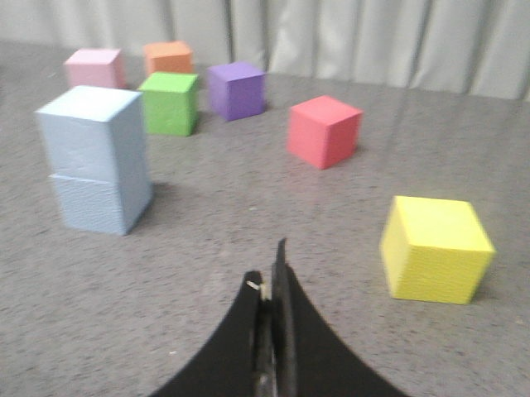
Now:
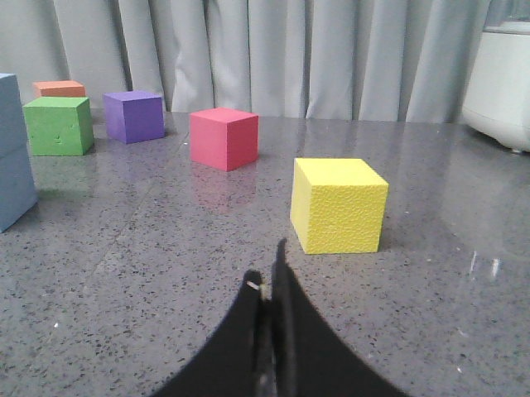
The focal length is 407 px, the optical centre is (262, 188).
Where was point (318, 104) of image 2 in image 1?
[428, 74]
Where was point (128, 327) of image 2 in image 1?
hidden
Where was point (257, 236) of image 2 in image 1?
[347, 267]
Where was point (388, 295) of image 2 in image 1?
[470, 364]
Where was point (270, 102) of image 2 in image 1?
[374, 69]
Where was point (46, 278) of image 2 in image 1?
[163, 296]
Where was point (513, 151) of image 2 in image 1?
out of view
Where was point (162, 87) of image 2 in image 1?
[264, 43]
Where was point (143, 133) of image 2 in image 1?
[243, 111]
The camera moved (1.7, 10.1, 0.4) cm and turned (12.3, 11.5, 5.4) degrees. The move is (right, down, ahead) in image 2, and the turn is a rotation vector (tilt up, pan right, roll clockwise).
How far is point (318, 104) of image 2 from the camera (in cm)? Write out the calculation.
Match in image 1: (428, 74)
Lens distortion: small
Without the rotation = (428, 74) rotated by (-12.3, -11.5, -5.4) degrees = (328, 158)
Parallax in y = 158 - 104 = 54 px
Pixels from centre = 158 - 188 = -30 px
Depth = (focal length * move down - pixels from centre * move ahead) / parallax = (407 * 10.1 - (-30) * 0.4) / 54 = (4110.7 - (-12)) / 54 = 4122.7 / 54 = 76.3 cm
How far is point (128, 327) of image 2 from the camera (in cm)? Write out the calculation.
Match in image 1: hidden, so can't triangulate
Estimated depth ≈ 23.9 cm
